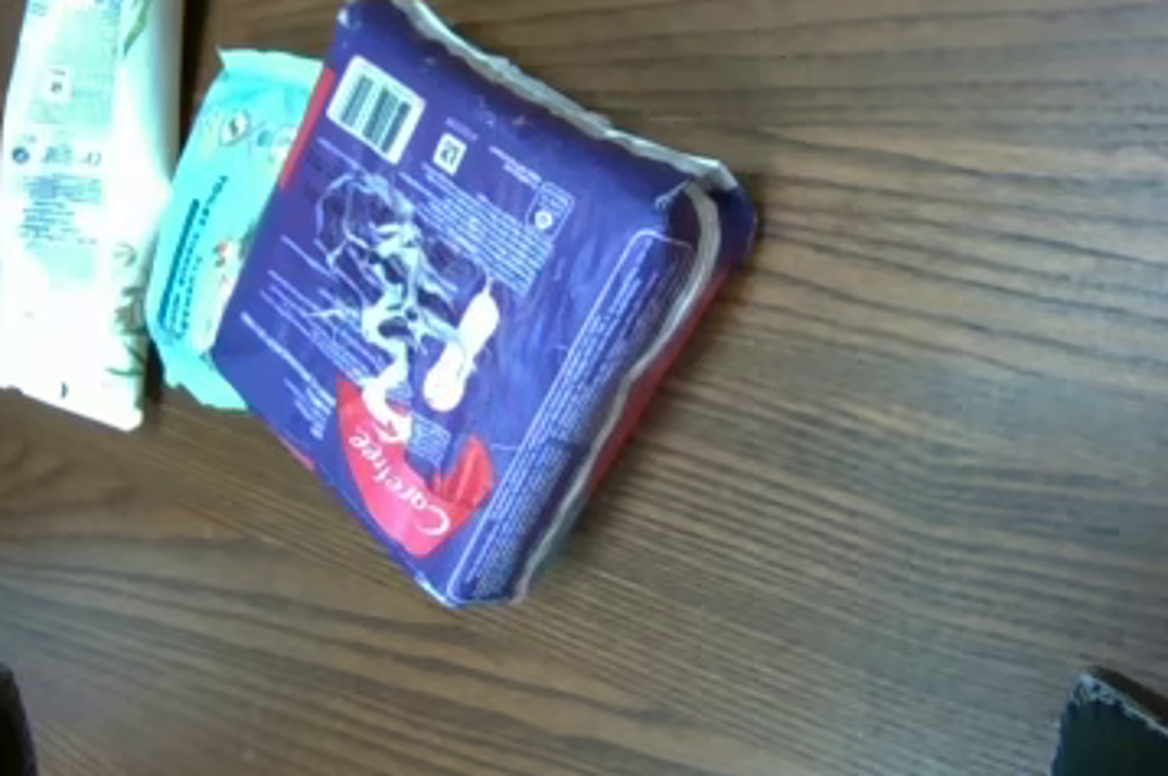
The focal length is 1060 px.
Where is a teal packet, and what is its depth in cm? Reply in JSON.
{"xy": [259, 96], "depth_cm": 36.7}
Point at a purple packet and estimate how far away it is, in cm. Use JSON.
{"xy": [497, 249], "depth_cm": 26.0}
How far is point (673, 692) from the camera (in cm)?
29.7
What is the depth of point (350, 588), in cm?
36.9
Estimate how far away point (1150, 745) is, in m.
0.080
